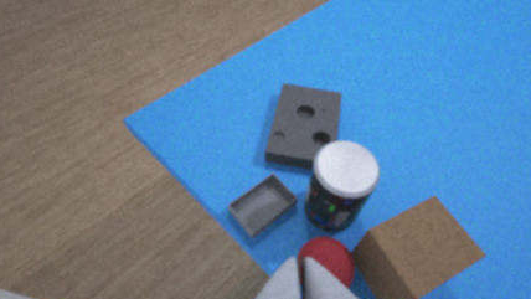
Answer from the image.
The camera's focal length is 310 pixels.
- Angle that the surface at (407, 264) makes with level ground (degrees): 0
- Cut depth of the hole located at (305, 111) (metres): 0.012
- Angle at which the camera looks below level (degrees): 55
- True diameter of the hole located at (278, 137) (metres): 0.020
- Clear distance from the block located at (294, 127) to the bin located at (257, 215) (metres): 0.028
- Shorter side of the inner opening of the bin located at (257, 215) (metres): 0.048
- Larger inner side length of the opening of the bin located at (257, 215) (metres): 0.075
